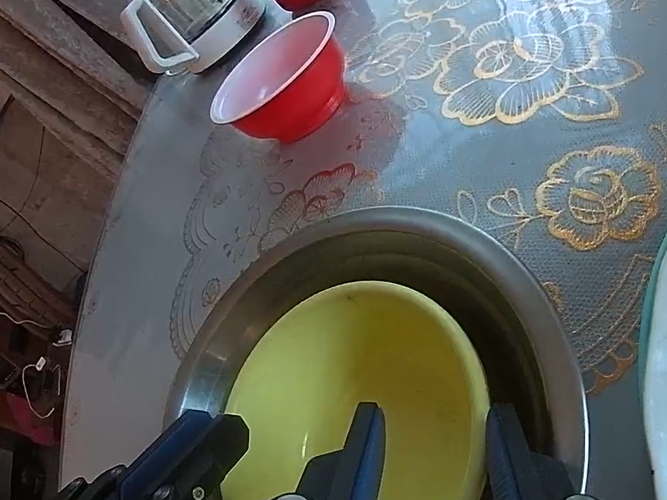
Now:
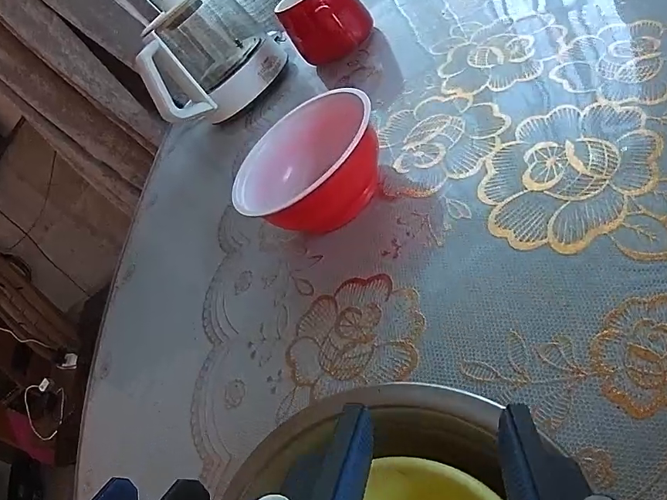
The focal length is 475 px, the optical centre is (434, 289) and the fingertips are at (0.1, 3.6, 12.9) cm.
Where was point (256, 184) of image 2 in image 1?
[232, 101]
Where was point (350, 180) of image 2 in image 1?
[317, 85]
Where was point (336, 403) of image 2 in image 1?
[292, 242]
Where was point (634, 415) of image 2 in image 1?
[579, 249]
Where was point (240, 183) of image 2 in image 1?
[217, 102]
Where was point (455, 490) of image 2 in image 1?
[403, 307]
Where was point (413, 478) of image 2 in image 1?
[363, 301]
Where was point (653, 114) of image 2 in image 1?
[595, 10]
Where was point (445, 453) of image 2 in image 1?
[393, 274]
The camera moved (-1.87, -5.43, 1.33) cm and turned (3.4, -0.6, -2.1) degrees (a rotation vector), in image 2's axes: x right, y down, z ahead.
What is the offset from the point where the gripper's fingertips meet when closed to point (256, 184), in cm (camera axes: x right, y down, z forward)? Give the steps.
Same point in image 1: (232, 101)
Lens distortion: too large to triangulate
Depth by eye ≈ 32.3 cm
Right of the camera ≈ -12.9 cm
Down from the camera ≈ -7.7 cm
From the fingertips = (right, down, depth) − fingertips = (-12.9, -7.7, 32.3) − (0.1, 3.6, 12.9) = (-13.0, -11.3, 19.4) cm
If I closed now, would that point be between the fingertips? no
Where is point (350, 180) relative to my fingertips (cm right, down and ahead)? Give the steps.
Same point in image 1: (317, 85)
Lens distortion: too large to triangulate
Depth by eye ≈ 28.1 cm
Right of the camera ≈ -5.1 cm
Down from the camera ≈ -6.6 cm
From the fingertips = (right, down, depth) − fingertips = (-5.1, -6.6, 28.1) − (0.1, 3.6, 12.9) = (-5.2, -10.2, 15.2) cm
If I closed now, would that point be between the fingertips? no
